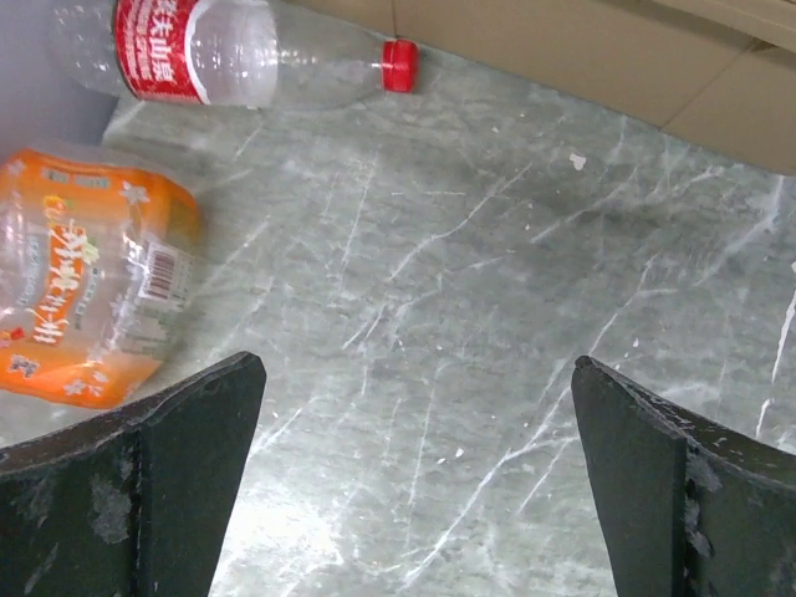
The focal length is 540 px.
Prompt: Would the bottle located at (x=220, y=52) be on the right or left hand side of a person facing the camera head-on?
Options: left | right
Response: right

Prompt: Suppose someone at the camera is told the bottle located at (x=220, y=52) is rightward of the red cap located at (x=401, y=50). Were they told the truth?
Options: no | yes
Response: no

